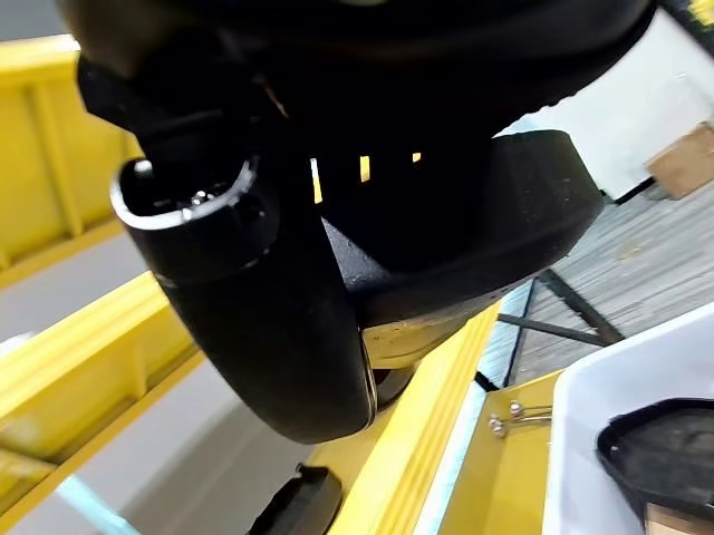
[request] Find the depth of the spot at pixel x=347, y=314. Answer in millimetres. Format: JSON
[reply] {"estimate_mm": 71}
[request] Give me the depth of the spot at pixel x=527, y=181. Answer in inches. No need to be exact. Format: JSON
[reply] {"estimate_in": 3}
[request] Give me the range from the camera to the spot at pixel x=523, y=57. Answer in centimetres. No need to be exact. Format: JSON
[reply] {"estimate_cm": 5}
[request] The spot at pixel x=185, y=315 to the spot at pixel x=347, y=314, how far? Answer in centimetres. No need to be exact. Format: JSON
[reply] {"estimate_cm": 3}
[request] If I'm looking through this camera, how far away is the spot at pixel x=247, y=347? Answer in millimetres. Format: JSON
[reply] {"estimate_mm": 65}
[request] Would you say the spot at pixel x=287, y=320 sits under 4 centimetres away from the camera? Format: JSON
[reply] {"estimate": false}
